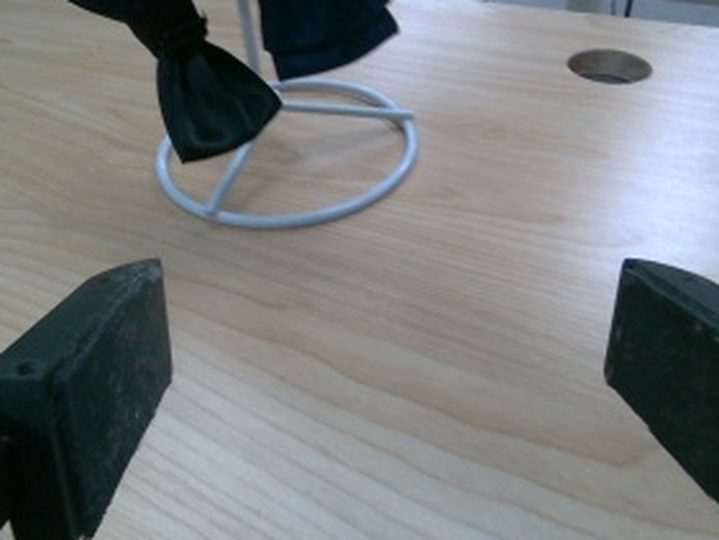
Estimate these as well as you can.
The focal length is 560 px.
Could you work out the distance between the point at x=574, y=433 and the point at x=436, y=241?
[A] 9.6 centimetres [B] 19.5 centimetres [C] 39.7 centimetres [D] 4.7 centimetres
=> [A]
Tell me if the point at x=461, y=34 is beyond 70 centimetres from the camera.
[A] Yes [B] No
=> [B]
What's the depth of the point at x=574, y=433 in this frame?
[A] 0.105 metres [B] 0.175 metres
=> [B]
